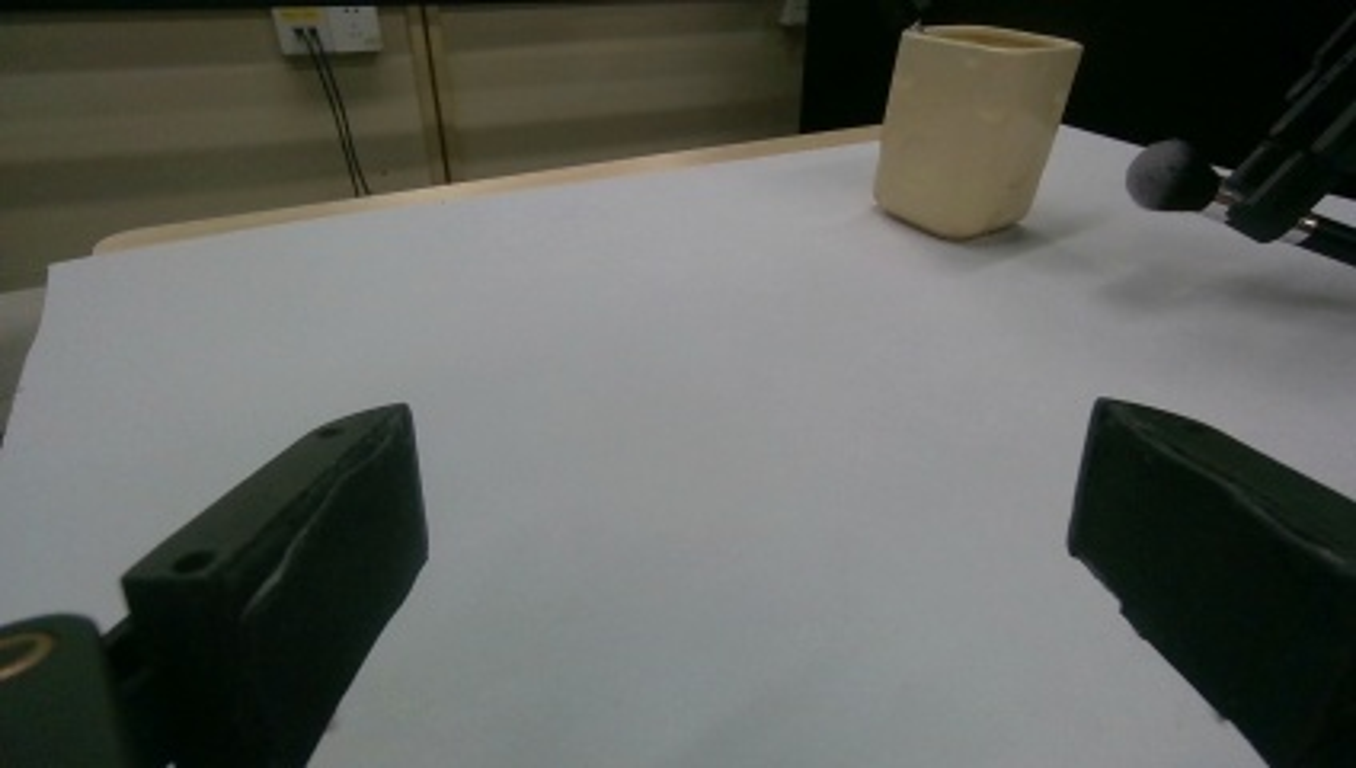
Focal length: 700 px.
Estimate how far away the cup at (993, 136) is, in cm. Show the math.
Physical size ≈ 9.9 cm
Opposite edges: (885, 114), (1052, 148)
Size in the image = √((1052 - 885)² + (148 - 114)²) = 170 px
Distance from the camera = focal length × physical size / size in the image = 700 × 9.9 / 170 = 40.8 cm
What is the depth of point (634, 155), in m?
1.713
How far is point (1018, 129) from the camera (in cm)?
38.7
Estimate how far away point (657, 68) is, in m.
1.624
